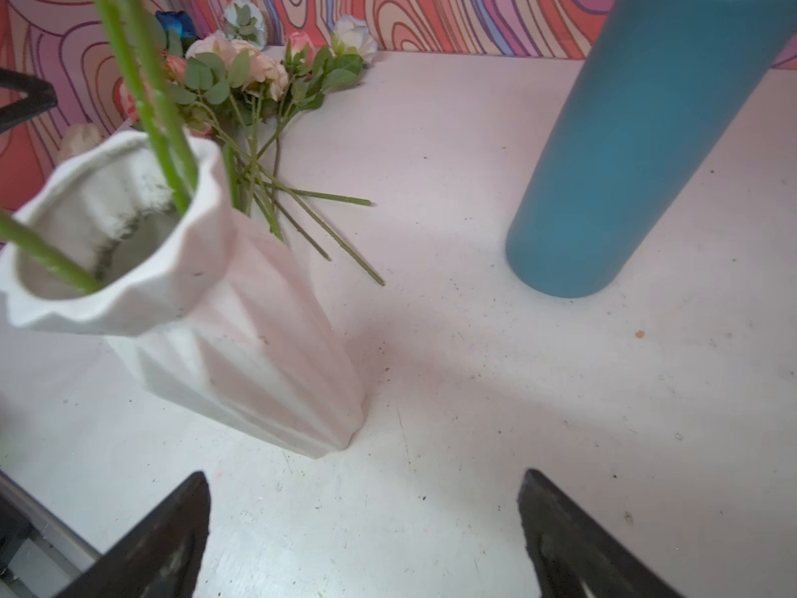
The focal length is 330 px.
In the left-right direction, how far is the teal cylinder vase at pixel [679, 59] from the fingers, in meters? Just about 0.146 m to the right.
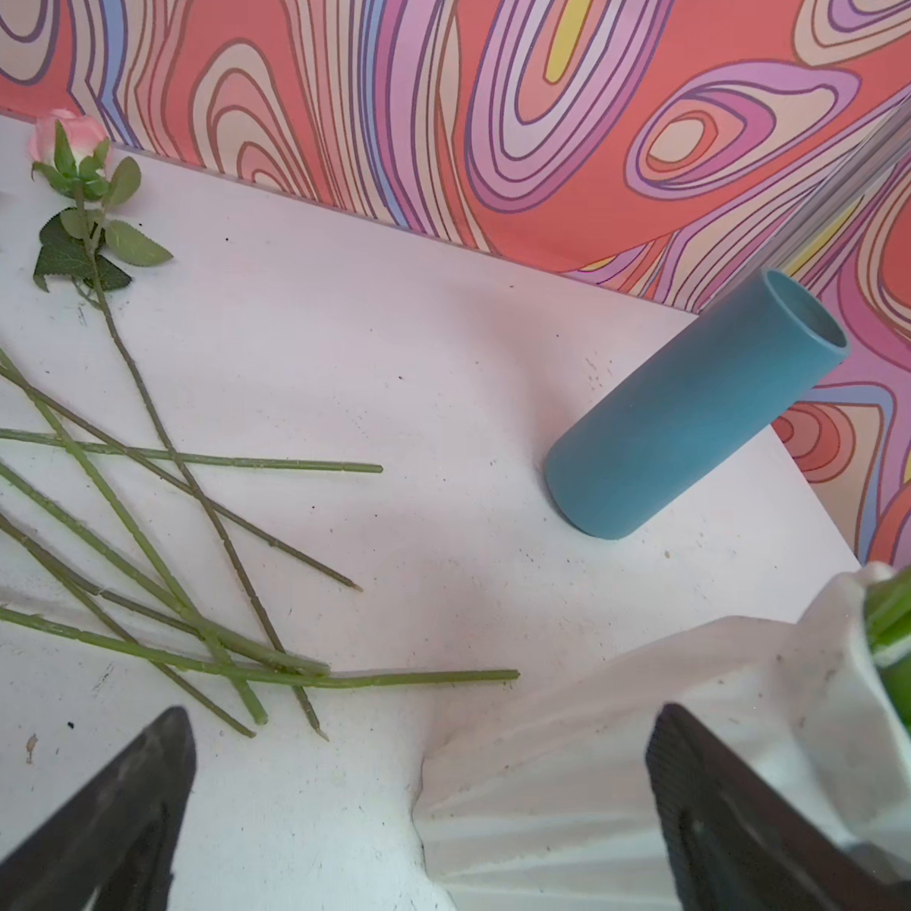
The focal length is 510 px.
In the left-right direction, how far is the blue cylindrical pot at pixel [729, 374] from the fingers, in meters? Just about 0.197 m to the right.
